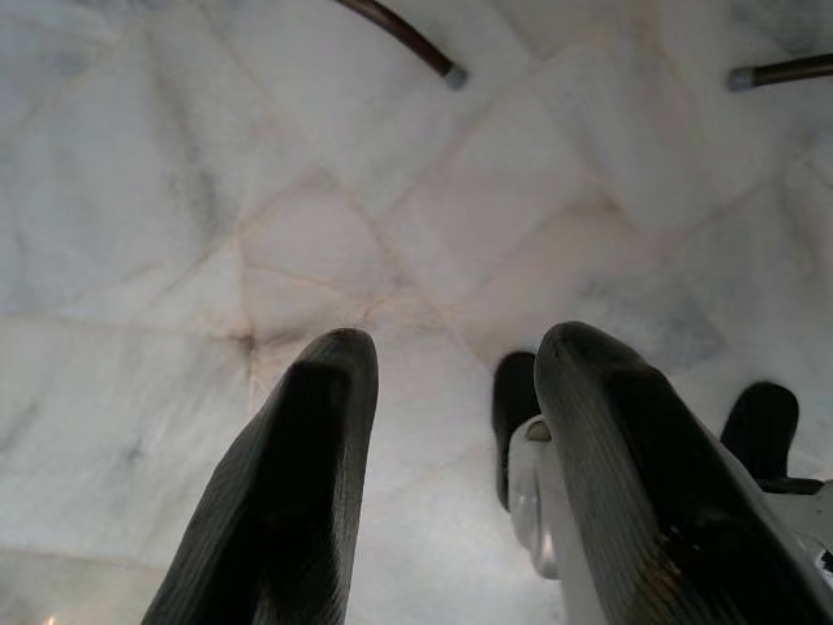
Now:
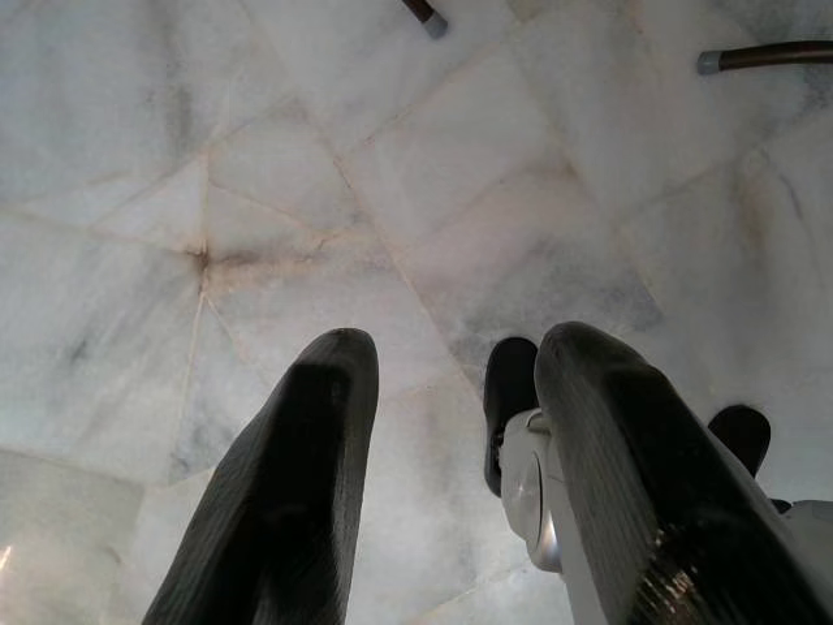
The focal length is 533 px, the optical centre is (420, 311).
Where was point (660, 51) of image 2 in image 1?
[687, 73]
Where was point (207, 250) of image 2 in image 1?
[251, 332]
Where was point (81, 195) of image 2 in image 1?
[116, 293]
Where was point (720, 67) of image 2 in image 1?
[754, 83]
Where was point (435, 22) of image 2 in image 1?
[455, 74]
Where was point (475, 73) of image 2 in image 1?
[501, 119]
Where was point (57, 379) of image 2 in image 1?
[117, 481]
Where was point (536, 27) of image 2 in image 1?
[558, 65]
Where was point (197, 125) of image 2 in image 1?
[224, 207]
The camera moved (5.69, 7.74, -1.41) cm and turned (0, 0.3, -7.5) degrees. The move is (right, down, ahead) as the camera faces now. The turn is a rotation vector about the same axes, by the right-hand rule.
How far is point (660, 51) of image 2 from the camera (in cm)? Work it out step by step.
In image 1: (687, 73)
Lens distortion: small
Corrected for the turn = (687, 73) rotated by (0, -0.3, 7.5) degrees = (712, 110)
Shift in y = 110 - 51 = 59 px
Pixels from centre = 110 - 311 = -201 px
Depth = (focal length · move down - pixels from centre · move ahead) / shift = (533 · 7.74 - (-201) · (-1.41)) / 59 = (4125.42 - 283.41) / 59 = 3842.01 / 59 = 65.1 cm
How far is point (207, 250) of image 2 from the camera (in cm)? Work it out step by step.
In image 1: (251, 332)
Lens distortion: small
Corrected for the turn = (251, 332) rotated by (0, -0.3, 7.5) degrees = (247, 310)
Shift in y = 310 - 250 = 60 px
Pixels from centre = 310 - 311 = -1 px
Depth = (focal length · move down - pixels from centre · move ahead) / shift = (533 · 7.74 - (-1) · (-1.41)) / 60 = (4125.42 - 1.41) / 60 = 4124.01 / 60 = 68.7 cm
